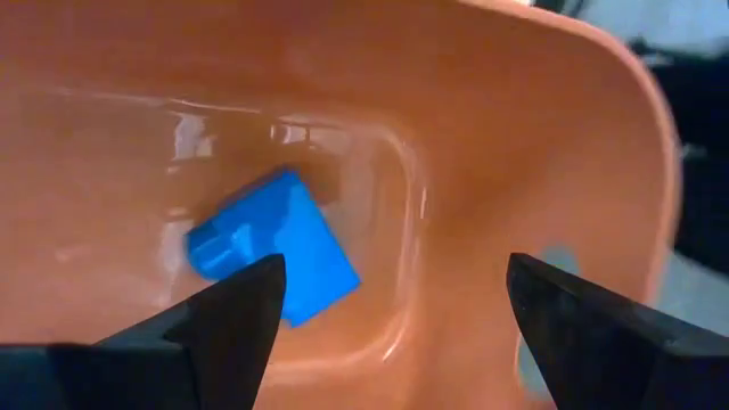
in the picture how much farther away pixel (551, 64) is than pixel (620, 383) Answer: Roughly 5.0 cm.
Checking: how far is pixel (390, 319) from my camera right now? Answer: Its depth is about 22.5 cm.
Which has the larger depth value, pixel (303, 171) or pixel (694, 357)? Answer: I'd go with pixel (303, 171).
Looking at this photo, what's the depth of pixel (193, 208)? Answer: Roughly 17.7 cm from the viewpoint.
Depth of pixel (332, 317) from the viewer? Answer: Depth: 21.2 cm.
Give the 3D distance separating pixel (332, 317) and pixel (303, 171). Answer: Around 8.6 cm, point to point.
